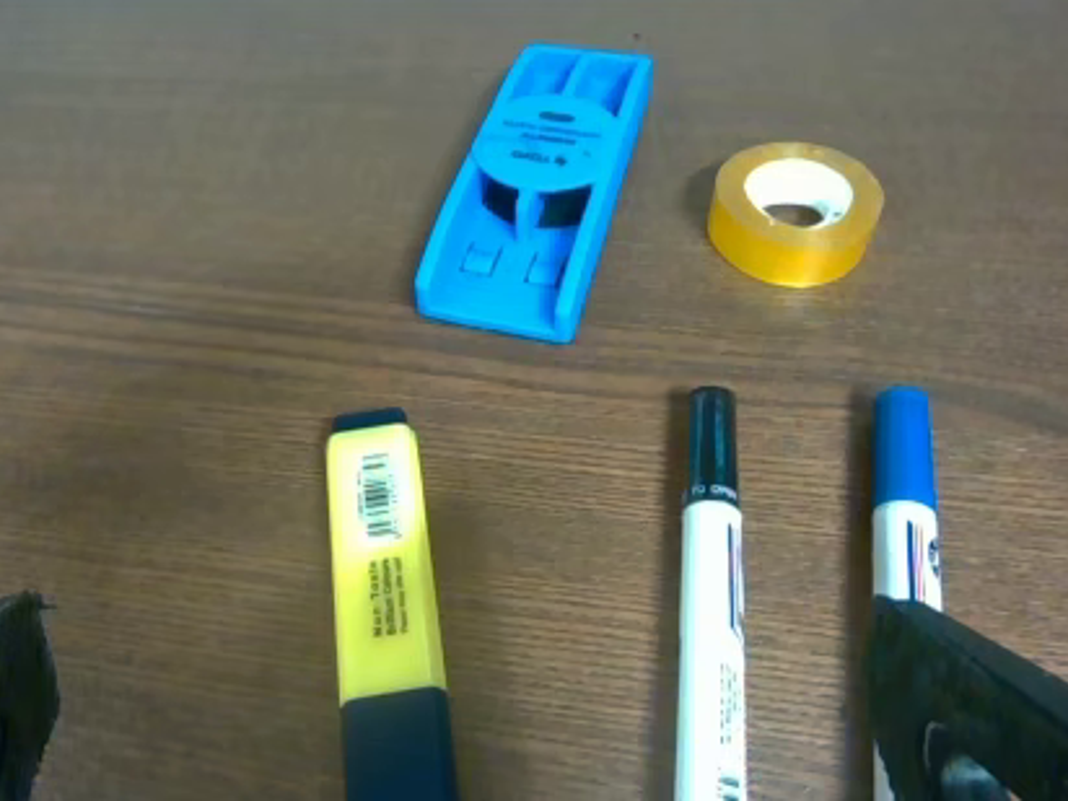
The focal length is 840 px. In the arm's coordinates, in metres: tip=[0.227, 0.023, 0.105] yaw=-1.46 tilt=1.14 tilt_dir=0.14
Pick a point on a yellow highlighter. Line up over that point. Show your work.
Yellow highlighter: at (382, 571)
Spot straight below the gripper: below the image
Error right in the image ≈ -0.026 m
Error up in the image ≈ 0.056 m
Image right, in the arm's axes = (cos(yaw), sin(yaw)) = (cos(-1.46), sin(-1.46)) = (0.111, -0.994)
Image up, in the arm's axes = (-sin(yaw), cos(yaw)) = (0.994, 0.111)
Move = error right × image right + error up × image up = -0.026 × (0.111, -0.994) + 0.056 × (0.994, 0.111) = (0.053, 0.032) m
New position = tip + move = (0.227, 0.023) + (0.053, 0.032) = (0.280, 0.055) m
Length of the move = √(0.053² + 0.032²) = 0.062 m
Lined up to begin with (within 0.02 m)? 0.062 ≥ 0.02, so no
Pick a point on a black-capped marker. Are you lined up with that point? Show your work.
Black-capped marker: at (708, 607)
Spot straight below the gripper: below the image
Error right in the image ≈ 0.053 m
Error up in the image ≈ 0.046 m
Image right, in the arm's axes = (cos(yaw), sin(yaw)) = (cos(-1.46), sin(-1.46)) = (0.111, -0.994)
Image up, in the arm's axes = (-sin(yaw), cos(yaw)) = (0.994, 0.111)
Move = error right × image right + error up × image up = 0.053 × (0.111, -0.994) + 0.046 × (0.994, 0.111) = (0.052, -0.048) m
New position = tip + move = (0.227, 0.023) + (0.052, -0.048) = (0.279, -0.025) m
Length of the move = √(0.052² + (-0.048)²) = 0.071 m
Lined up (within 0.02 m)? 0.071 ≥ 0.02, so no
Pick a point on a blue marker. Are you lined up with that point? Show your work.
Blue marker: at (905, 530)
Spot straight below the gripper: below the image
Error right in the image ≈ 0.106 m
Error up in the image ≈ 0.066 m
Image right, in the arm's axes = (cos(yaw), sin(yaw)) = (cos(-1.46), sin(-1.46)) = (0.111, -0.994)
Image up, in the arm's axes = (-sin(yaw), cos(yaw)) = (0.994, 0.111)
Move = error right × image right + error up × image up = 0.106 × (0.111, -0.994) + 0.066 × (0.994, 0.111) = (0.077, -0.098) m
New position = tip + move = (0.227, 0.023) + (0.077, -0.098) = (0.304, -0.075) m
Length of the move = √(0.077² + (-0.098)²) = 0.125 m
Lined up (within 0.02 m)? 0.125 ≥ 0.02, so no
